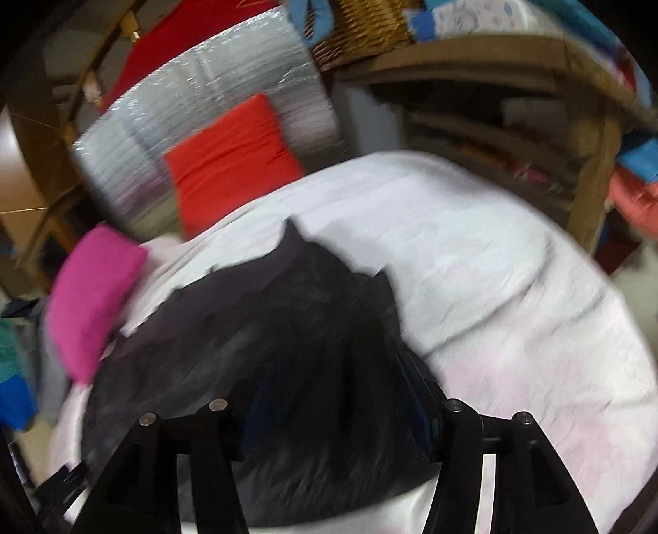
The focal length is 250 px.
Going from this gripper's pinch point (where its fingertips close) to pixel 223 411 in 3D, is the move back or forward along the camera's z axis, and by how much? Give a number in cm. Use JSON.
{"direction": "back", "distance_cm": 6.0}

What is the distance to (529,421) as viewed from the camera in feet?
0.182

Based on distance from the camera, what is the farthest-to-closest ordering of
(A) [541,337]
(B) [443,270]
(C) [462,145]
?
(C) [462,145] > (B) [443,270] > (A) [541,337]

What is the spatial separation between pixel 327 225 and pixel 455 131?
0.526 meters

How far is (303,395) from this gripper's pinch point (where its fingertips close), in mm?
46

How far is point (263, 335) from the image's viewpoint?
196 millimetres

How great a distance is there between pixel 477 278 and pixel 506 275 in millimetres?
34

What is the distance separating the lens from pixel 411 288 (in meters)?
0.249

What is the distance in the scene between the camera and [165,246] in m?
0.539

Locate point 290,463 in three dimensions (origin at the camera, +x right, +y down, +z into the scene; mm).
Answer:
(-25, 103, 119)

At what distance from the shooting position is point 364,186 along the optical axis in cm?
43.2

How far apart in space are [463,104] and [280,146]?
1.793 ft

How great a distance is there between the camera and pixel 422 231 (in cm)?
30.3

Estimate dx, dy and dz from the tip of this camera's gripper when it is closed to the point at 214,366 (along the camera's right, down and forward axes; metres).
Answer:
(-0.102, 0.031, 0.058)

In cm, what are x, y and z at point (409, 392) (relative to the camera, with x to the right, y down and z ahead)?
(2.9, 4.0, 8.6)

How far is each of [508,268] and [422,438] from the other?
9.14 inches

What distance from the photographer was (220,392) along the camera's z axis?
0.171 metres

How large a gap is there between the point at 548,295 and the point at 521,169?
45.7 centimetres

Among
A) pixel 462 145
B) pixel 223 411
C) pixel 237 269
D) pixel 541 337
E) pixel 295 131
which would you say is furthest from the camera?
pixel 295 131

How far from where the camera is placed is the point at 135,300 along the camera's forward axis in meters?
0.443

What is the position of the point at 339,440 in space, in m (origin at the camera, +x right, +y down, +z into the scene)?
(0.003, 0.090, 0.127)

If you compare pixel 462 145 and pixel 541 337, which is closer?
pixel 541 337

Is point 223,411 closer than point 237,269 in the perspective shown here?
Yes

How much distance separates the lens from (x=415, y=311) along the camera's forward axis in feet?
0.749

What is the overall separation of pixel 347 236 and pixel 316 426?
10.31 inches

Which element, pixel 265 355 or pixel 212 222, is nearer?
pixel 265 355

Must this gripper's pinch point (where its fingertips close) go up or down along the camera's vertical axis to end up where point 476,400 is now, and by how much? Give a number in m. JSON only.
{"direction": "down", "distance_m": 0.052}
